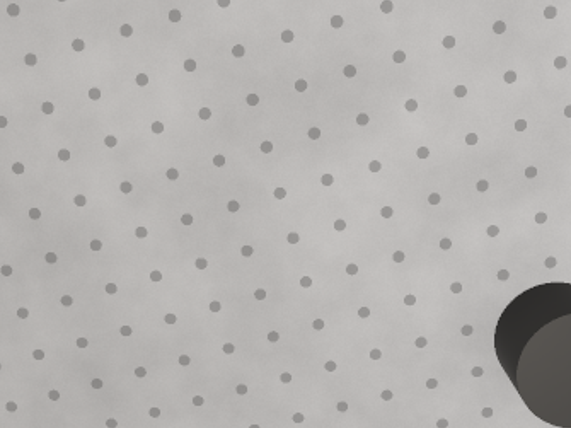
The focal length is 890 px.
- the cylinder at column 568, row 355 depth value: 0.37 m
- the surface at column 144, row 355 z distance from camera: 0.41 m
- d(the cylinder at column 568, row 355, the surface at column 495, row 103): 0.11 m
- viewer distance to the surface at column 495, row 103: 0.38 m
